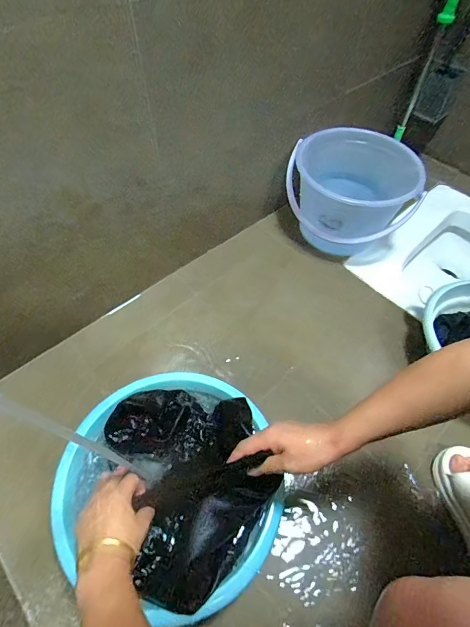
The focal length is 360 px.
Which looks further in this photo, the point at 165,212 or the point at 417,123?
the point at 417,123

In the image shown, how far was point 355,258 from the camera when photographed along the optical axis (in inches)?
38.53

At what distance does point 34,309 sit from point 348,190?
2.659 ft

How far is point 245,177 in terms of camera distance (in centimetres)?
89.6

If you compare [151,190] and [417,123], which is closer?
[151,190]

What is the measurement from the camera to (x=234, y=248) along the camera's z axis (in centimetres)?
96.4

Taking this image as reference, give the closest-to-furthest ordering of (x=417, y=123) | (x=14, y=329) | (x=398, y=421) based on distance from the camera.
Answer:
(x=398, y=421)
(x=14, y=329)
(x=417, y=123)

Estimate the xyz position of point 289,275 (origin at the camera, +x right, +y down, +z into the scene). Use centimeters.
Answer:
(14.7, -10.1, 96.5)

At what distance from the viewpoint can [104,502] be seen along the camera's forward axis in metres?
0.469

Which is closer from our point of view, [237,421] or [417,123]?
[237,421]

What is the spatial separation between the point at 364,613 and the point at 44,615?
19.25 inches

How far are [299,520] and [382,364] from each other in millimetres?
384

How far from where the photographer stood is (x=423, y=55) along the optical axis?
98.2cm

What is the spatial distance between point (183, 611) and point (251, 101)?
0.869m

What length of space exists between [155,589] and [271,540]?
16.9cm

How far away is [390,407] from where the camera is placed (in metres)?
0.408

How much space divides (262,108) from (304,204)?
0.826 feet

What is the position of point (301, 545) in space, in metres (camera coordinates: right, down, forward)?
(0.112, 0.390, 0.619)

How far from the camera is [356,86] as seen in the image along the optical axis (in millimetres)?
992

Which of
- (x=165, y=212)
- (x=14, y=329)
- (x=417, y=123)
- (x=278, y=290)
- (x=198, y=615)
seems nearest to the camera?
(x=198, y=615)

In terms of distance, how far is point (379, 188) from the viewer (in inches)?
37.10

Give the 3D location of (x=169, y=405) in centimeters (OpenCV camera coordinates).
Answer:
(-11.4, 16.0, 63.8)

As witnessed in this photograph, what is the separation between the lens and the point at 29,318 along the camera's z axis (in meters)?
0.748
